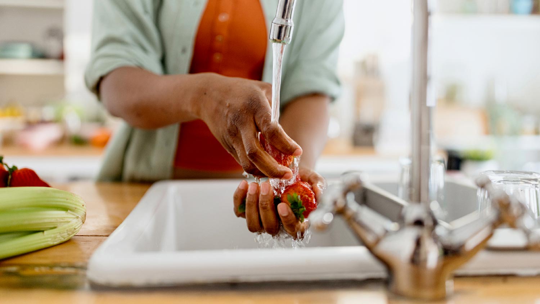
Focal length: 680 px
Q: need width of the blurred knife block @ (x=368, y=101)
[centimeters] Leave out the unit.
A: 10
